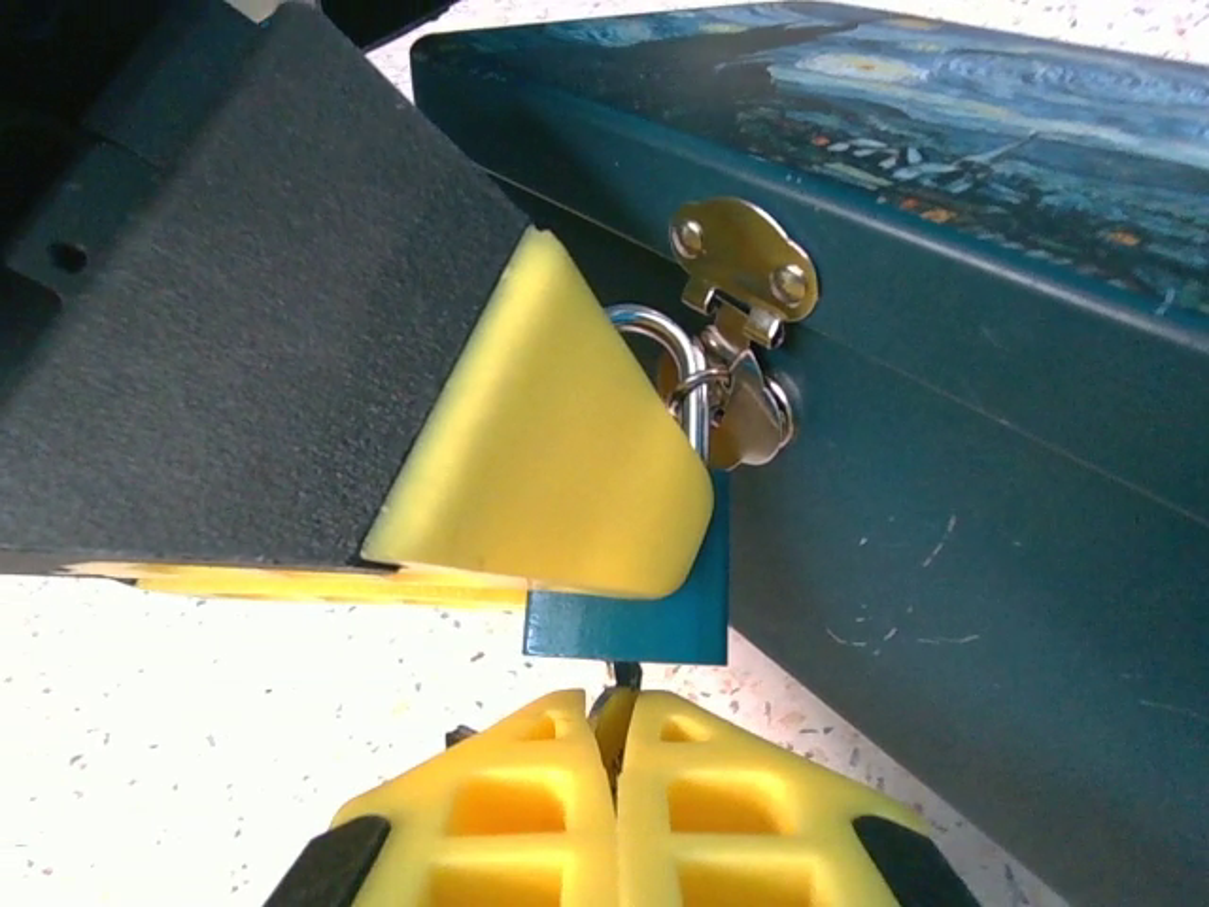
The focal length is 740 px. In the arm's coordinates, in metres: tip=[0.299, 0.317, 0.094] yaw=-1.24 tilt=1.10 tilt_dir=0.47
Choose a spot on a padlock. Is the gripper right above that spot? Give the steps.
Padlock: pixel (677, 628)
Going straight down, the gripper lands at: (719, 837)
Error right in the picture ≈ 0.010 m (as if seen from straight overhead; perspective puts the point's pixel left of the landing spot)
Error up in the picture ≈ 0.009 m
Picture right, in the arm's axes = (cos(yaw), sin(yaw)) = (cos(-1.24), sin(-1.24)) = (0.325, -0.946)
Picture up, in the arm's axes = (-sin(yaw), cos(yaw)) = (0.946, 0.325)
Move = error right × picture right + error up × picture up = 0.010 × (0.325, -0.946) + 0.009 × (0.946, 0.325) = (0.012, -0.007) m
Target = tip + move = (0.299, 0.317) + (0.012, -0.007) = (0.311, 0.310) m
Distance to move = √(0.012² + (-0.007)²) = 0.014 m
Lined up (within 0.02 m)? 0.014 < 0.02, so yes
